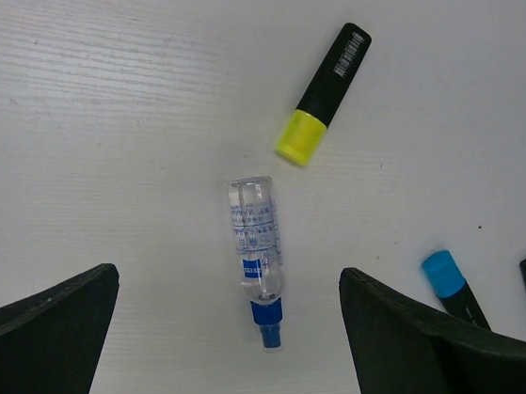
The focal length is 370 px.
### Measure the sideways offset of the blue highlighter at 452,289 from the jaws. (Unit: centimeters)
Right: 18.0 centimeters.

### Should the TCP slide left or right to align with the yellow highlighter at 320,102?
Right.

### What forward distance along the gripper's pointing direction separates the fingertips from the blue highlighter at 452,289? (Unit: centimeters)
Approximately 7.3 centimeters.

### Distance the end effector must still advance to draw even with the yellow highlighter at 320,102? (Unit: centimeters)
Approximately 15.2 centimeters.

